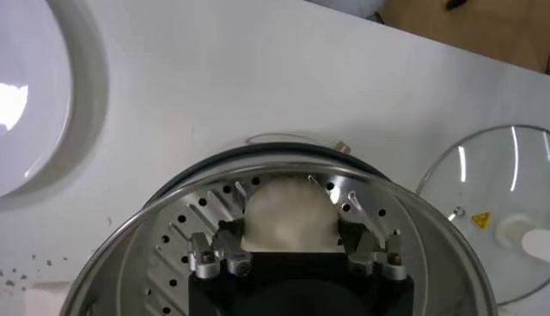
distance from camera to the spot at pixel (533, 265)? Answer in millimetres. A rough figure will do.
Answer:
454
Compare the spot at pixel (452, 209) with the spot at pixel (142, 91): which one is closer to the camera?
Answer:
spot at pixel (142, 91)
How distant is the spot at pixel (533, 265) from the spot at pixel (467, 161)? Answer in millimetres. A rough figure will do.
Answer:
218
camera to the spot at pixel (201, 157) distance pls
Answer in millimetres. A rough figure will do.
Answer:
375
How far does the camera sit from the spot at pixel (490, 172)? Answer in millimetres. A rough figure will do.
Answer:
418
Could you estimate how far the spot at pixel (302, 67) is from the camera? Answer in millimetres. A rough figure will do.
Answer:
365
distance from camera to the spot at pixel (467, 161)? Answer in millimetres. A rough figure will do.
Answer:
411
